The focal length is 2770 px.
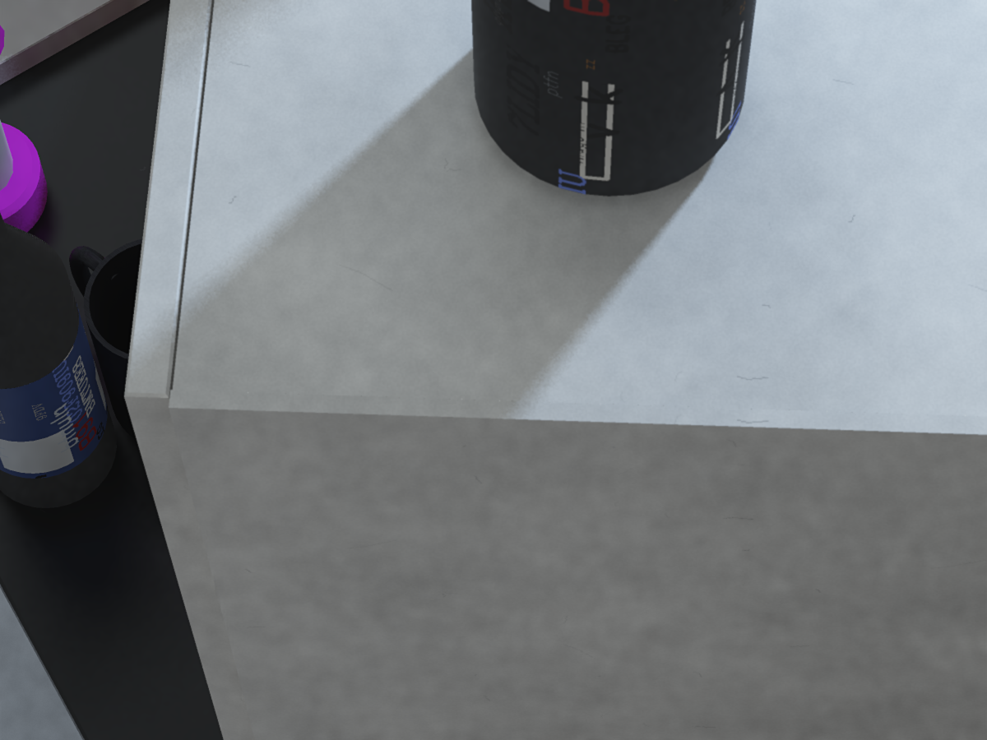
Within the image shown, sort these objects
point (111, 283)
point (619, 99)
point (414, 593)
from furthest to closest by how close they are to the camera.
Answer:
point (111, 283), point (414, 593), point (619, 99)

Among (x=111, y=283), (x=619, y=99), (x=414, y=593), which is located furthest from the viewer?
(x=111, y=283)

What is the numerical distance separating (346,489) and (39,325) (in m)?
0.543

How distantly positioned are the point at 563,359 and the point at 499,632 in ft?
0.586

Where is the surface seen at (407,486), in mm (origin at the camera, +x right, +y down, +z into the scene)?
(-28, 38, 905)

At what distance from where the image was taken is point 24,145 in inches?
65.07

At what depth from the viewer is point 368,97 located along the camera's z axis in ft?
2.997

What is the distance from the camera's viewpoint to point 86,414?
151.9 cm

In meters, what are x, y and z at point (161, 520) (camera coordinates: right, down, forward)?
(-0.113, 0.051, 0.948)

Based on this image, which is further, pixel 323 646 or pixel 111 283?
pixel 111 283

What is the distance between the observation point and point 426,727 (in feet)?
3.634

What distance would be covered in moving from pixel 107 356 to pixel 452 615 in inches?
21.92

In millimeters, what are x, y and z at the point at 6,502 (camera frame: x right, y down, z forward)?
(-278, 76, 1583)

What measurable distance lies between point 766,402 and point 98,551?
779 mm

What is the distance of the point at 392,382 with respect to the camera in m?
0.865

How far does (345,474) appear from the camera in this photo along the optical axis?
2.948 ft

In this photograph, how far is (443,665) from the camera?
104.7 centimetres

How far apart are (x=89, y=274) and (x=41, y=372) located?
153mm

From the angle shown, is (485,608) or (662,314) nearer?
(662,314)

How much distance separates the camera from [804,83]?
0.914 metres

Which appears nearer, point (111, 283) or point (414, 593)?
point (414, 593)

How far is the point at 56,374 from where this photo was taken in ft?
4.785

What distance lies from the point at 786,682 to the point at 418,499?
204mm
